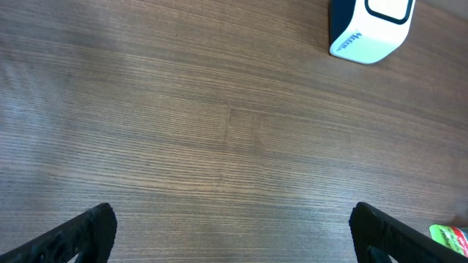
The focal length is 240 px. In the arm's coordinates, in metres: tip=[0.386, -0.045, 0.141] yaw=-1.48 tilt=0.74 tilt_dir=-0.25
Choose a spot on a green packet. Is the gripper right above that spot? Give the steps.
Green packet: pixel (449, 236)
Going straight down, the gripper lands at: (188, 199)
Offset right in the picture ≈ 0.351 m
Offset up in the picture ≈ -0.050 m
Picture right, in the arm's axes = (cos(yaw), sin(yaw)) = (cos(-1.48), sin(-1.48)) = (0.091, -0.996)
Picture up, in the arm's axes = (-sin(yaw), cos(yaw)) = (0.996, 0.091)
Move = offset right * picture right + offset up * picture up = 0.351 * (0.091, -0.996) + (-0.050) * (0.996, 0.091) = (-0.018, -0.354) m
New position = tip + move = (0.386, -0.045) + (-0.018, -0.354) = (0.368, -0.399) m
Distance to move = sqrt((-0.018)^2 + (-0.354)^2) = 0.354 m
Lined up (within 0.02 m)? 0.354 >= 0.02, so no
